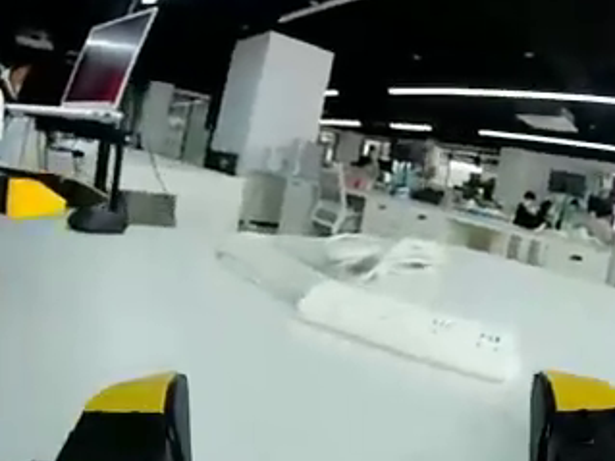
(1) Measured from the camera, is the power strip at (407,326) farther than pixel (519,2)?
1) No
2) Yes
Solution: 1
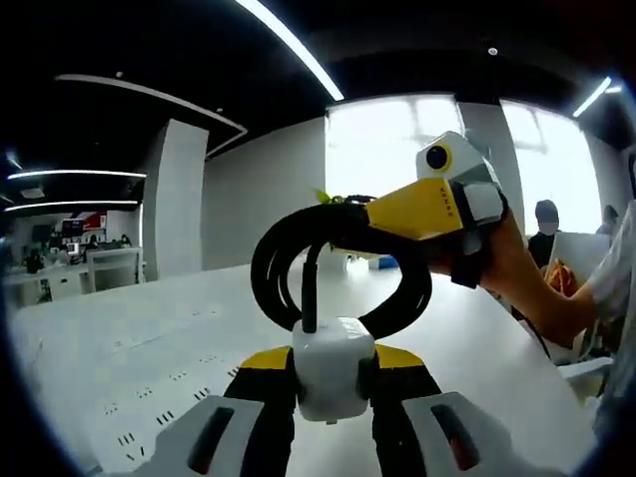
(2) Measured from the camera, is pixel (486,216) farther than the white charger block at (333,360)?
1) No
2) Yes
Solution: 2
